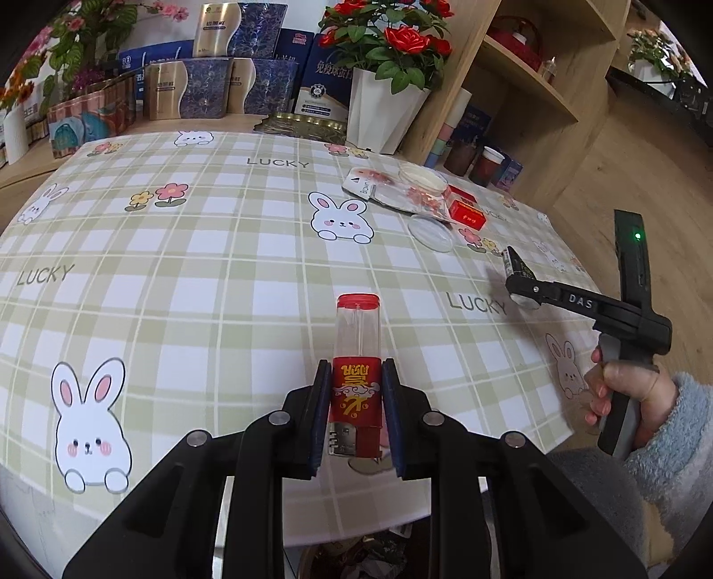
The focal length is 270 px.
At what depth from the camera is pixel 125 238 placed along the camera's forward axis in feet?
0.630

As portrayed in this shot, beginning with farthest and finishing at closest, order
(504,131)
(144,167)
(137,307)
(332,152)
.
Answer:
(504,131), (332,152), (144,167), (137,307)

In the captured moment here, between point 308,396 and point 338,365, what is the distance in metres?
0.028

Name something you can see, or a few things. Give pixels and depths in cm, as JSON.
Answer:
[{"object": "checked tablecloth", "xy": [214, 267], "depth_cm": 20.7}, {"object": "red lighter", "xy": [357, 379], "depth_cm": 11.1}]

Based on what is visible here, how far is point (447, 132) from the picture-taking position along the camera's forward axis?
550mm

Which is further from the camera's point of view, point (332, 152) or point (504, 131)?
point (504, 131)

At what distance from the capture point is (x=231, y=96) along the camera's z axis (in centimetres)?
51.9

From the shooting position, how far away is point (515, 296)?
0.252 m

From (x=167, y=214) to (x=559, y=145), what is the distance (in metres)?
0.940

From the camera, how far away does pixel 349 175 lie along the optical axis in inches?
14.99

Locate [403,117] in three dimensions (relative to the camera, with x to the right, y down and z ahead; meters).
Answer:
(0.106, -0.386, 0.494)

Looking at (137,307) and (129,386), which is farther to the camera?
(137,307)

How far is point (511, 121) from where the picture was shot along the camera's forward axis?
703 millimetres

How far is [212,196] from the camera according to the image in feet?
0.871

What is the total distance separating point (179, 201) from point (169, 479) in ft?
0.956

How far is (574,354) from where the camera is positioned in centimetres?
29.0

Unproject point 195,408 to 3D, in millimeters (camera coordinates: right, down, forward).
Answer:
(-97, 68, 136)

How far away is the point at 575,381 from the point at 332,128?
741mm
